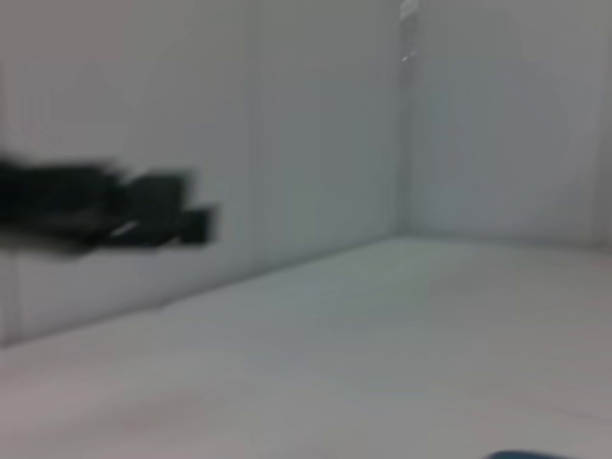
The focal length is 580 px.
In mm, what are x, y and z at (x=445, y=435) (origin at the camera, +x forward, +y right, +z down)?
(413, 94, 145)

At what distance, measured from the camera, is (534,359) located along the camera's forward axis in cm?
54.5

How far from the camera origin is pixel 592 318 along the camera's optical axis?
25.62 inches

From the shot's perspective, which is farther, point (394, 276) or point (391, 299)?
point (394, 276)

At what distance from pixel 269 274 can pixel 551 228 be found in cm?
49.2

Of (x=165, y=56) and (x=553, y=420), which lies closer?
(x=553, y=420)

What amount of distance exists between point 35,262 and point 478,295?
571 mm

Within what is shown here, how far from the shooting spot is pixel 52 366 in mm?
622

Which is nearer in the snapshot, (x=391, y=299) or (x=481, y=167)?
(x=391, y=299)

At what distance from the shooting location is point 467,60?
3.534 feet

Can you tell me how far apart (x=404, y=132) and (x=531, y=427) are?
840mm

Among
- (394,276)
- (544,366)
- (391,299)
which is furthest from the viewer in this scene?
(394,276)

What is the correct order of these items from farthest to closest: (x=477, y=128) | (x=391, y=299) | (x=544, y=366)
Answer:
(x=477, y=128)
(x=391, y=299)
(x=544, y=366)

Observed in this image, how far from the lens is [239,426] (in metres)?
0.452

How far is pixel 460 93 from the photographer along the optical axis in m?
1.091

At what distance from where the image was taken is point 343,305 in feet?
2.565

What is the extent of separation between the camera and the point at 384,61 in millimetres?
1186

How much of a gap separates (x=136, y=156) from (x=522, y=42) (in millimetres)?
675

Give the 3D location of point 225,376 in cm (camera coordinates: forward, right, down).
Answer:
(55.7, -8.3, 13.9)

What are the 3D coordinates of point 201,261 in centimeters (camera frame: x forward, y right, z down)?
(90.2, -17.2, 4.7)

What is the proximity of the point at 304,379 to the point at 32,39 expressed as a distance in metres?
0.514

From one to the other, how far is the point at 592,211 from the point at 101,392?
795mm

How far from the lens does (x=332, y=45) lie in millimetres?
1070
